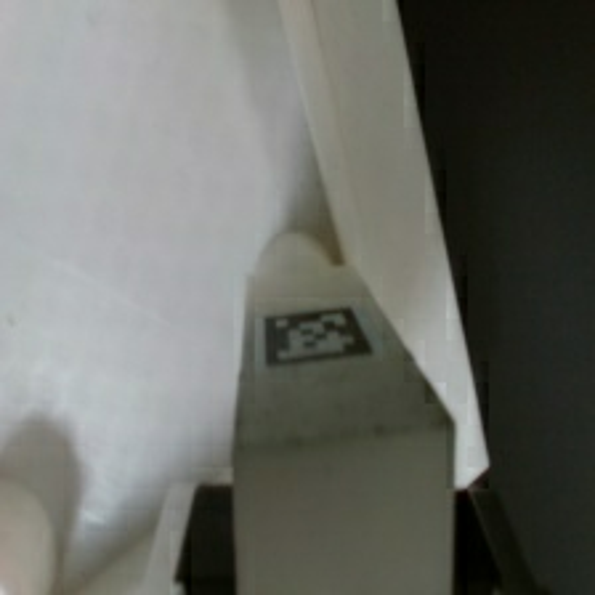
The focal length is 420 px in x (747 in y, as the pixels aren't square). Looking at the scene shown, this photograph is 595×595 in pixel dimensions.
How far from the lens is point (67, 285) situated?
0.462ft

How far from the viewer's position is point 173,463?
154 mm

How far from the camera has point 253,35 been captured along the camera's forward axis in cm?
13.4

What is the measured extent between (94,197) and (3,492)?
69 millimetres

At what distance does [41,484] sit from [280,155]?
0.108 metres

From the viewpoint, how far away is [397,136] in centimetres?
11.6

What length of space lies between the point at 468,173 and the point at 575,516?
0.098 meters

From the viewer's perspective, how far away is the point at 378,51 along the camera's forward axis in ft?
0.369

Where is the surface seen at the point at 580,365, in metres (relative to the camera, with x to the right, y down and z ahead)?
(0.109, 0.016, 0.165)

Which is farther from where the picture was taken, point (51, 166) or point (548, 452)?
point (548, 452)

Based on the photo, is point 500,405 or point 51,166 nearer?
point 51,166

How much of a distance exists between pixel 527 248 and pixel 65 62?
0.530 ft

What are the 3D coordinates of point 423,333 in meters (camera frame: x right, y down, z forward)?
(0.037, 0.007, 0.126)

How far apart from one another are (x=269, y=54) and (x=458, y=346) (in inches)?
3.09

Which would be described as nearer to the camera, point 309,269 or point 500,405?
point 309,269

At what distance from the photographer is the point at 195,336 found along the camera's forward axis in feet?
0.484

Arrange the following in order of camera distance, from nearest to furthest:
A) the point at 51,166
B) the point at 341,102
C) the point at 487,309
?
the point at 341,102
the point at 51,166
the point at 487,309

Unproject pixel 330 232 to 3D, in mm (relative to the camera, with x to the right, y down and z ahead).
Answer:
(10, -12, 146)

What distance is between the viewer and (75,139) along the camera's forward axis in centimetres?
13.4

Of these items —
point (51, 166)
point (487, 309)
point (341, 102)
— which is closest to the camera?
point (341, 102)

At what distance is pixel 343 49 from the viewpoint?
0.112 m

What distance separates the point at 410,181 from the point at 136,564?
11.8cm

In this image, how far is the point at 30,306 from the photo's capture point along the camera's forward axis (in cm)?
14.1
